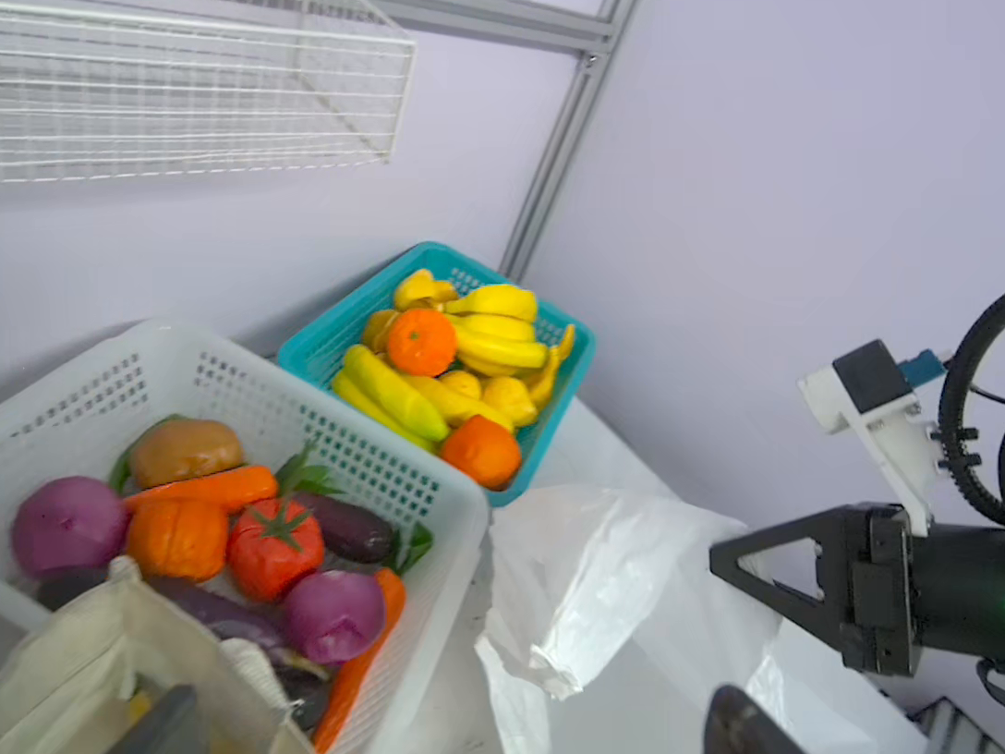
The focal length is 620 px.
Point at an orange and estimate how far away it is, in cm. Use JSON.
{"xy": [480, 449], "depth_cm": 57.4}
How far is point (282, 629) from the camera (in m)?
0.469
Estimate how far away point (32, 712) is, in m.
0.230
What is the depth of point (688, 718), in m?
0.392
